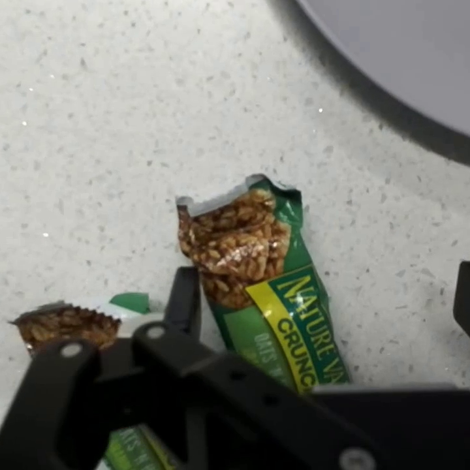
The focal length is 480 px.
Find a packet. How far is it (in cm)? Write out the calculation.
Position in the image: (241, 242)
Edges: (209, 303), (317, 274)
Size in the image = sqrt((317 - 209)^2 + (303 - 274)^2) = 112 px
Physical size ≈ 3.8 cm
Distance from the camera = focal length * physical size / size in the image = 480 * 3.8 / 112 = 16.3 cm
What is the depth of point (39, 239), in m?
0.187
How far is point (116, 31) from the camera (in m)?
0.179
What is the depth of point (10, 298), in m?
0.190
